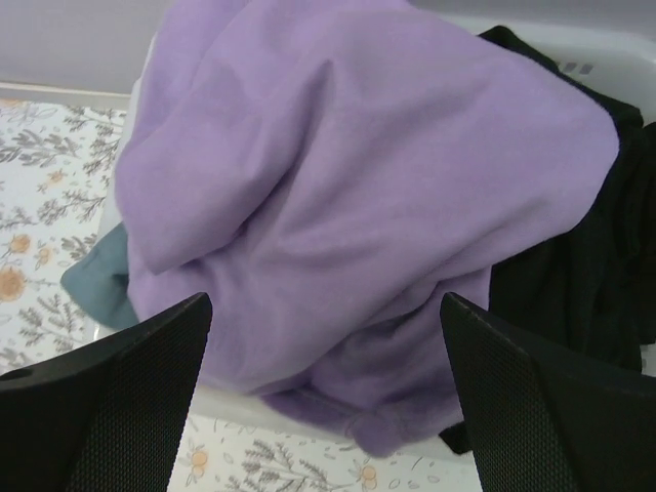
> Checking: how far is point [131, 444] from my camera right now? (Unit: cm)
Approximately 9.1 cm.
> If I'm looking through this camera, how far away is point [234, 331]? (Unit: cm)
Approximately 19.0 cm.
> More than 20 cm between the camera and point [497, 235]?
No.
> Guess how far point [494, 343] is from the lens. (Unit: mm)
Approximately 102 mm.
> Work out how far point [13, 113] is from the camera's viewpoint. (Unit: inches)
Approximately 15.4 in.
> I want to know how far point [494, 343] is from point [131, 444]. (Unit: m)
Approximately 0.090 m.
